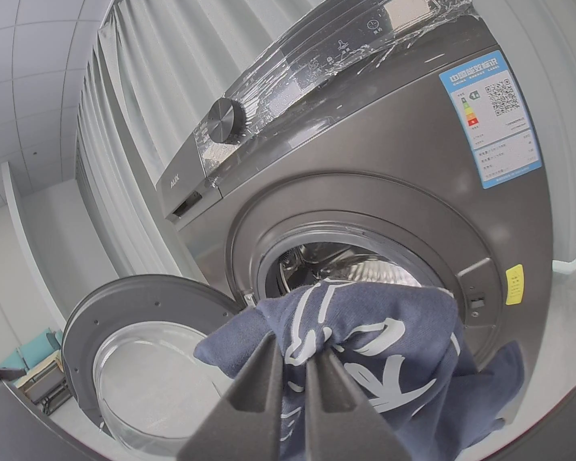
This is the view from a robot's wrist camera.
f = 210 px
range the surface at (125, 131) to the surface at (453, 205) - 170.1 centimeters
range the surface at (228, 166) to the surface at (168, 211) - 22.1 centimeters
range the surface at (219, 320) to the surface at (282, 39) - 44.6 centimeters
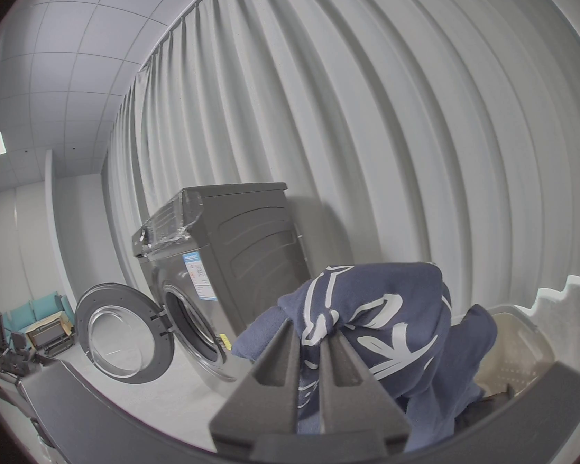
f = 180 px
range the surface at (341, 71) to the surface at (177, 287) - 97.7 centimeters
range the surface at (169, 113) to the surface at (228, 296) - 149.0 centimeters
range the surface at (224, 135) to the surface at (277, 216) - 70.5 centimeters
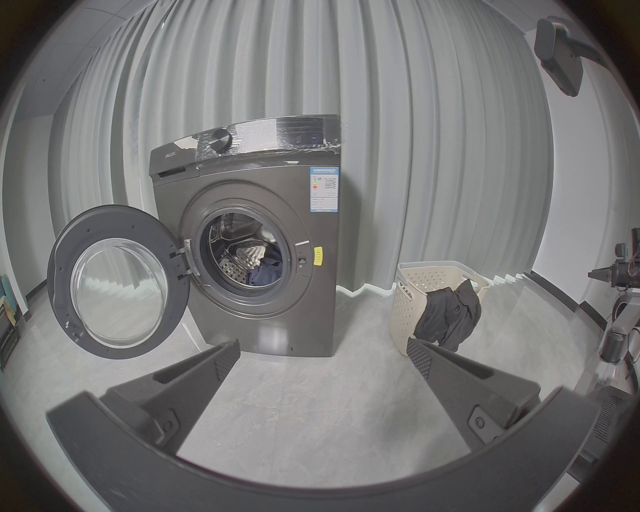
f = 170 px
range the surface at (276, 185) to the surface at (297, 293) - 32.1 centimeters
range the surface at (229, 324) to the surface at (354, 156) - 97.7 centimeters
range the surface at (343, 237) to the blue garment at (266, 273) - 52.2 centimeters
